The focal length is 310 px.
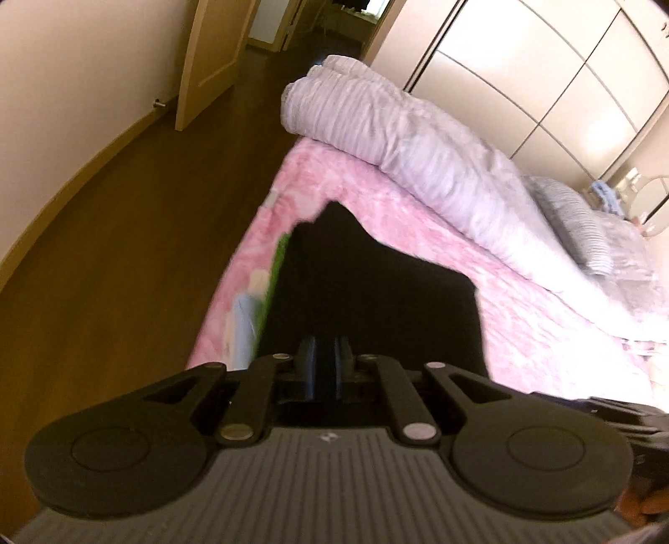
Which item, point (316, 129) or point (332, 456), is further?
point (316, 129)

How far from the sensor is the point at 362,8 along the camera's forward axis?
116.11 inches

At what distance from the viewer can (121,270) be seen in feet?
2.833

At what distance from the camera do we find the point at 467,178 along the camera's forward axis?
2.008ft

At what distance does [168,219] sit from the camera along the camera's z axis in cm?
103.3

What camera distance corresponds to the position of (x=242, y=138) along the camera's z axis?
56.75 inches

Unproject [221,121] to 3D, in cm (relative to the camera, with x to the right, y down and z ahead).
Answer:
(-57.3, -77.8, 146.9)

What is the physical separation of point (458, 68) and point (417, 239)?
1.660 meters

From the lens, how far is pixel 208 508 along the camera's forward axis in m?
0.037

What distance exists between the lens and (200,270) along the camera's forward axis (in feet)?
3.202

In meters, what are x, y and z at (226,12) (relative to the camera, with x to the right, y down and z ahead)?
(-0.504, -1.261, 1.090)

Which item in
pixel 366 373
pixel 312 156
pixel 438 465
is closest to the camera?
pixel 438 465

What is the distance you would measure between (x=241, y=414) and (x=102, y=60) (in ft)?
4.207

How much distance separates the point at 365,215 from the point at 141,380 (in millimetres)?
742

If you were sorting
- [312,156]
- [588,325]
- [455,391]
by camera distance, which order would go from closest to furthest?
[455,391], [312,156], [588,325]

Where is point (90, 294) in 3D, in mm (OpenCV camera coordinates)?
(-760, 87, 777)

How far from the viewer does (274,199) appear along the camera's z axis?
515 millimetres

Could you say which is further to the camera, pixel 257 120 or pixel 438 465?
pixel 257 120

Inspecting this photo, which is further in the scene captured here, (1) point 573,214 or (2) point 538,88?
(2) point 538,88

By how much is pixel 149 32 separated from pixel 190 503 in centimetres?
148.3

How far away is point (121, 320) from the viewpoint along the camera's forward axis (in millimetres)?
784

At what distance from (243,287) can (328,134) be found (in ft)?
1.361

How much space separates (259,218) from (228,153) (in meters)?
1.049
